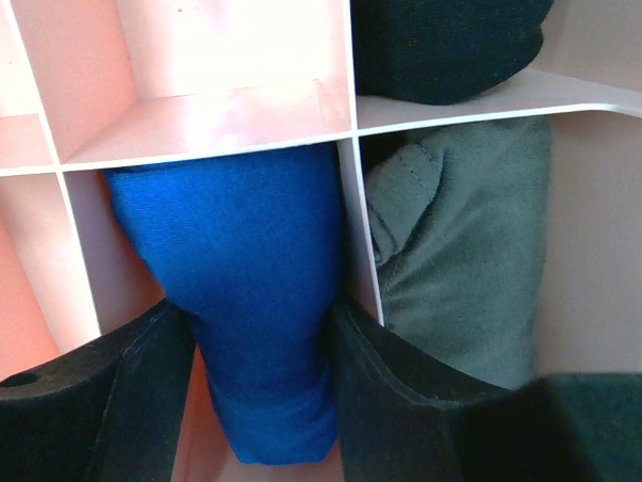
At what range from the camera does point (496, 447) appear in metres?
0.04

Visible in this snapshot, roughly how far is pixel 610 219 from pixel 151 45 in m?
0.13

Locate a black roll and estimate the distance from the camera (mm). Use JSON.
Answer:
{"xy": [446, 38], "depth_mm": 93}

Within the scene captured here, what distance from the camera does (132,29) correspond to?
13.5cm

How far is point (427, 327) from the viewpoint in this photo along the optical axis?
0.428 ft

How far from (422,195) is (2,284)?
140mm

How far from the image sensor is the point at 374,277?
0.362ft

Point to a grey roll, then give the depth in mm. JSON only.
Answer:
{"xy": [467, 262], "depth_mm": 121}

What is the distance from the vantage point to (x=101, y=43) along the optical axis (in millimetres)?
118

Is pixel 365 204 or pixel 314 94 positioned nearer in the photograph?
pixel 365 204

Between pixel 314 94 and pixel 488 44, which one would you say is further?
pixel 314 94

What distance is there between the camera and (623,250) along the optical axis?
0.375 ft

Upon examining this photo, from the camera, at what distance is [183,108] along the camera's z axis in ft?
0.42

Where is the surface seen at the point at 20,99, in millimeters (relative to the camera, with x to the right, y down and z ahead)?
(-98, -46, 141)

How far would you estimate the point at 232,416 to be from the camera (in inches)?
5.62

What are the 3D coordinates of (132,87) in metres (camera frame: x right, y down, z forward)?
(-0.059, -0.048, 0.139)

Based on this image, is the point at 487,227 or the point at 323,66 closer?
the point at 487,227

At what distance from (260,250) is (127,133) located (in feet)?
0.14

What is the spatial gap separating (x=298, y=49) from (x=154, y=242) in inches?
3.02
